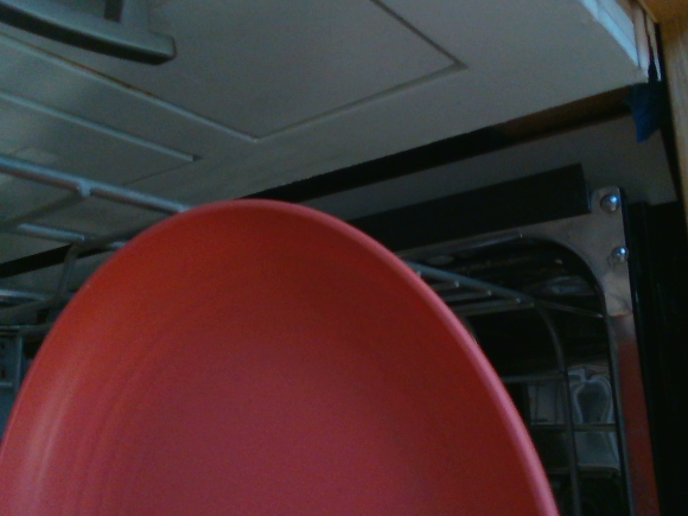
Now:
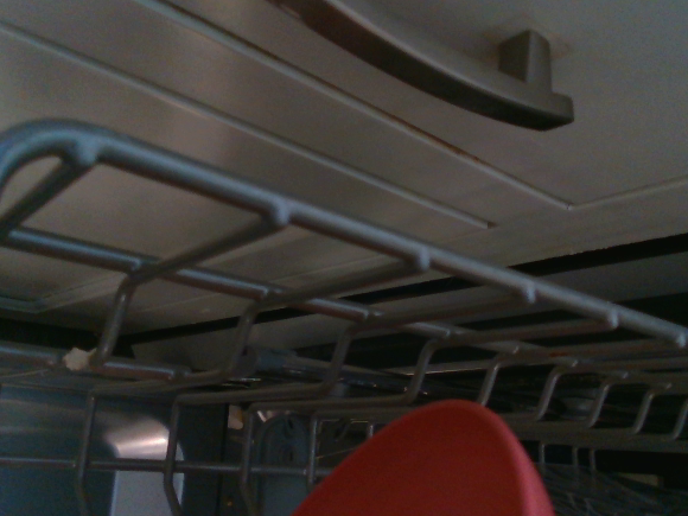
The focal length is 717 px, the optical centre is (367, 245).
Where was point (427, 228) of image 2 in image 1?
[139, 161]
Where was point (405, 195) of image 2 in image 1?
[101, 129]
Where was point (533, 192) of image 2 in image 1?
[215, 126]
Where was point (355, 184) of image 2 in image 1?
[48, 118]
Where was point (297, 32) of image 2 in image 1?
out of view
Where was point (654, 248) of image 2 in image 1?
[345, 177]
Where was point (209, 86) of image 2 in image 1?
out of view
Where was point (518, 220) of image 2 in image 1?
[217, 152]
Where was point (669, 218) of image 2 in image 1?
[340, 149]
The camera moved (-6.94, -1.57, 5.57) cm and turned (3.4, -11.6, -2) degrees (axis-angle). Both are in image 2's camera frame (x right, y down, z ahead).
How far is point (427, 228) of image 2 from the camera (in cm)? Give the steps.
In image 1: (139, 161)
Lens distortion: small
Without the rotation = (139, 161) rotated by (-3.4, 11.6, 2) degrees = (294, 202)
Shift in x = 294 - 427 = -133 px
Pixels from centre = 294 - 367 = -73 px
Depth = (focal length * move right - pixels from centre * move ahead) / shift = (717 * (-6.94) - (-73) * 5.57) / (-133) = (-4975.98 - (-406.61)) / (-133) = -4569.37 / (-133) = 34.4 cm
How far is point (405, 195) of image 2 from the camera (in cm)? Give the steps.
In image 1: (101, 129)
Lens distortion: small
Without the rotation = (101, 129) rotated by (-3.4, 11.6, 2) degrees = (261, 171)
Shift in x = 261 - 405 = -144 px
Pixels from centre = 261 - 367 = -106 px
Depth = (focal length * move right - pixels from centre * move ahead) / shift = (717 * (-6.94) - (-106) * 5.57) / (-144) = (-4975.98 - (-590.42)) / (-144) = -4385.56 / (-144) = 30.5 cm
